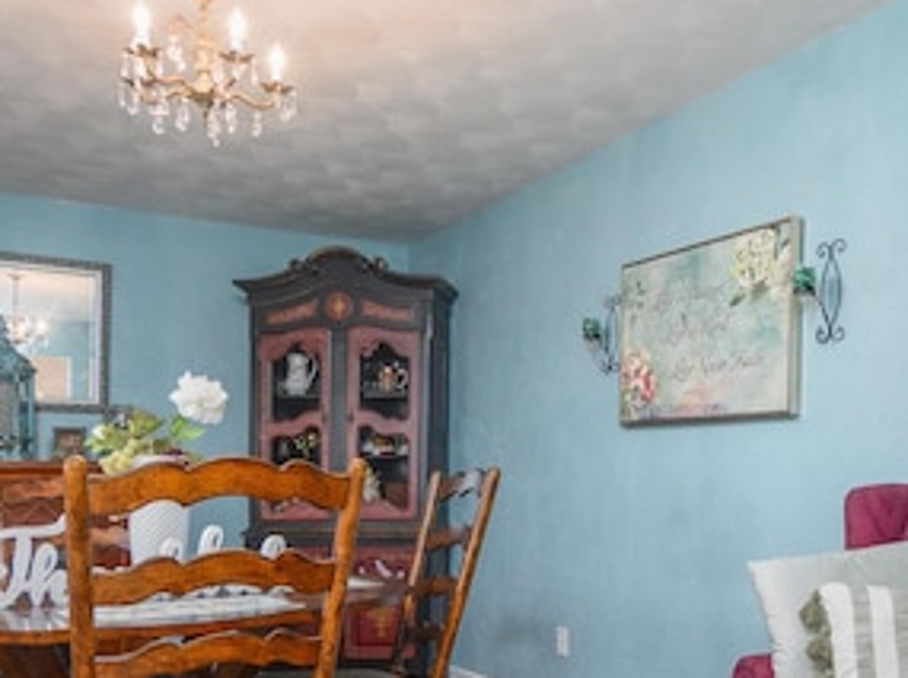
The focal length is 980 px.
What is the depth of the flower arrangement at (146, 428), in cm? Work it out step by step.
Endpoints: (98, 466), (226, 388)
Physical span ≈ 36.8 cm
Span in pixels = √((226 − 98)² + (466 − 388)²) = 150 px
Distance from the camera = focal length × physical span ÷ span in pixels = 980 × 36.8 ÷ 150 = 240.4 cm
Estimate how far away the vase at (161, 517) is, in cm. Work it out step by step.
Endpoints: (155, 456), (163, 556)
Physical span ≈ 23.4 cm
Span in pixels = √((163 − 155)² + (556 − 456)²) = 100 px
Distance from the camera = focal length × physical span ÷ span in pixels = 980 × 23.4 ÷ 100 = 229.3 cm
